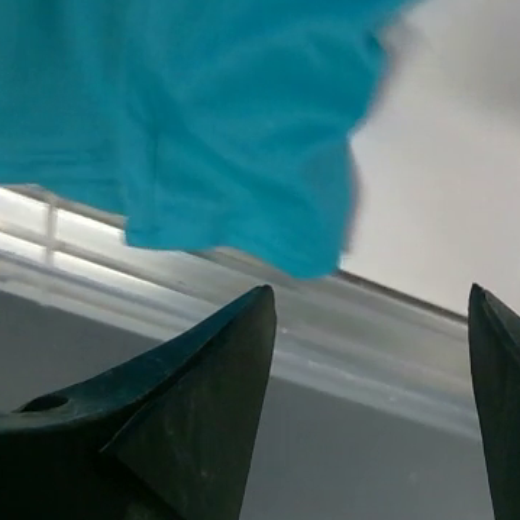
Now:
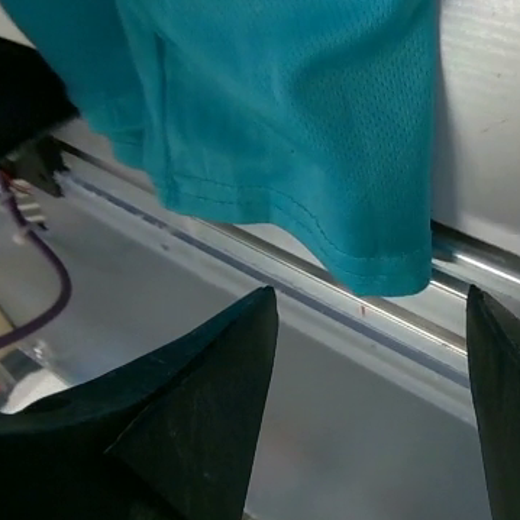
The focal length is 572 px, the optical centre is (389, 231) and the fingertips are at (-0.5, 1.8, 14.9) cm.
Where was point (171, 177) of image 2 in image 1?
[153, 222]
